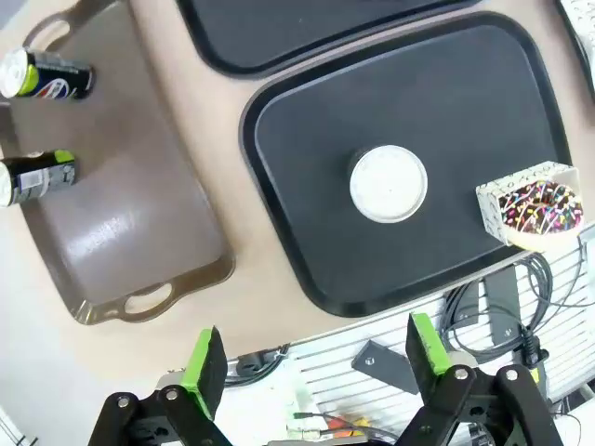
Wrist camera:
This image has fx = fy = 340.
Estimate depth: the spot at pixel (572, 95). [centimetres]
The camera is 27.4 centimetres from the spot at pixel (572, 95).
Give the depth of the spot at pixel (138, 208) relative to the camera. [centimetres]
Approximately 36.5 centimetres.
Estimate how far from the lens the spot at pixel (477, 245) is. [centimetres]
I'd estimate 33.8 centimetres.
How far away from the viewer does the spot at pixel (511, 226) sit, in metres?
It's about 0.263 metres away.
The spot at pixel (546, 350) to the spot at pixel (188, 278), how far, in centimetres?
My estimate is 65.5 centimetres.
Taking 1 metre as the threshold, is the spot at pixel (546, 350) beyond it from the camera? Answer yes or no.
no
